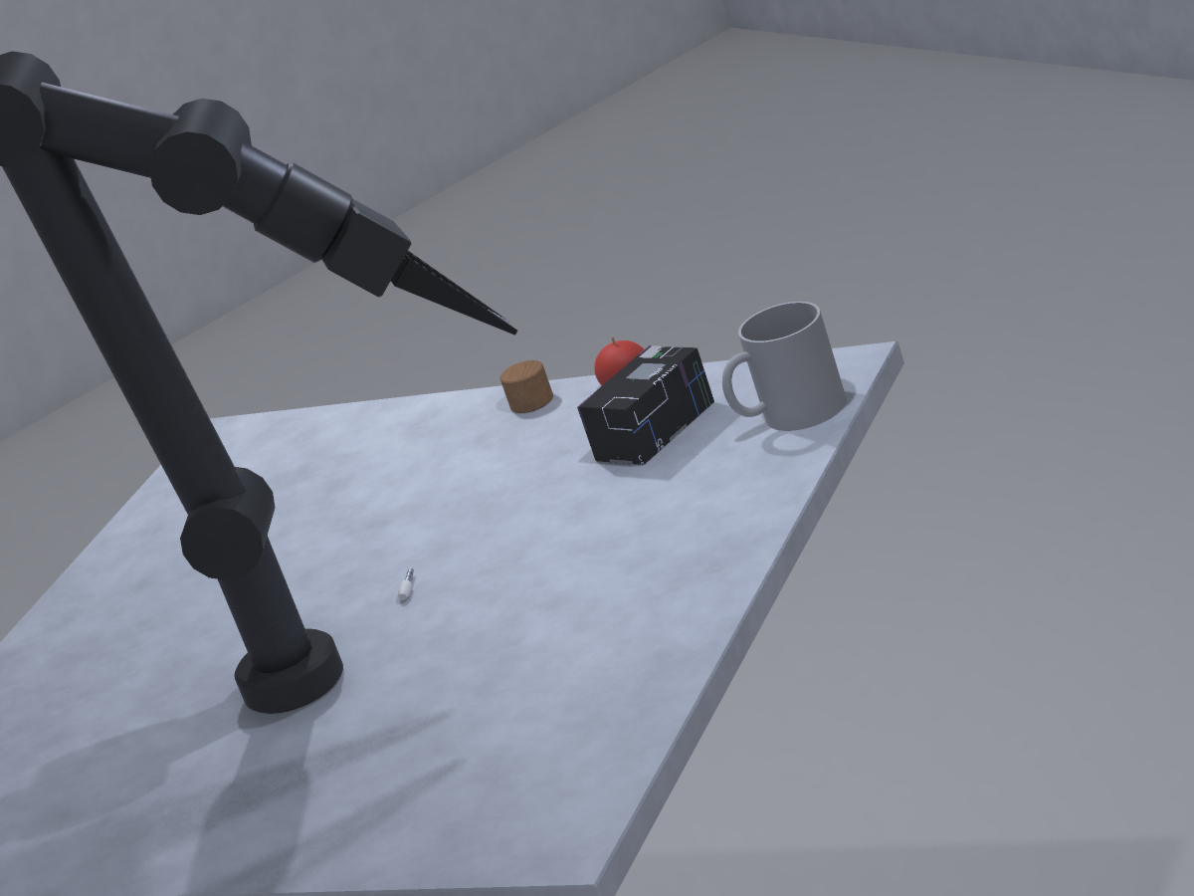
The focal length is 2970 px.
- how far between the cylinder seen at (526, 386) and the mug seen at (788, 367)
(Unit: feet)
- 1.2 ft
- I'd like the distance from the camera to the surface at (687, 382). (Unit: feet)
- 10.2 ft
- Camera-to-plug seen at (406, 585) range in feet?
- 9.7 ft
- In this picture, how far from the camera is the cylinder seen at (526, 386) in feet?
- 10.7 ft
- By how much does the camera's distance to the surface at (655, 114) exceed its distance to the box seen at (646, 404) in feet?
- 11.8 ft
